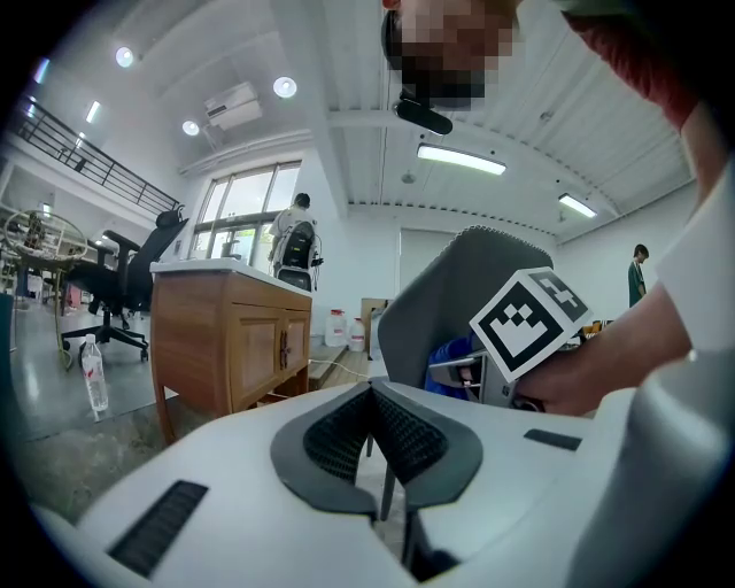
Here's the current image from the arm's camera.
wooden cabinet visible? Yes
